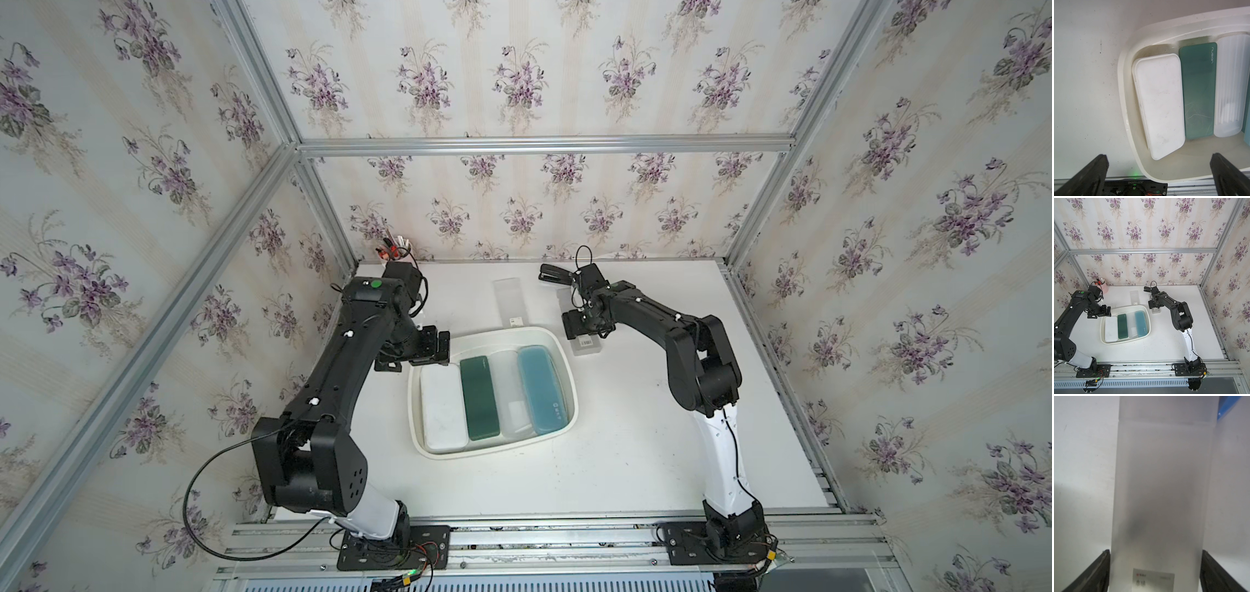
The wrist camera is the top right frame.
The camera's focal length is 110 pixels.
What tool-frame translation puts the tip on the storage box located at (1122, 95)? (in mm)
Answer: left by 57mm / up by 16mm / forward by 84mm
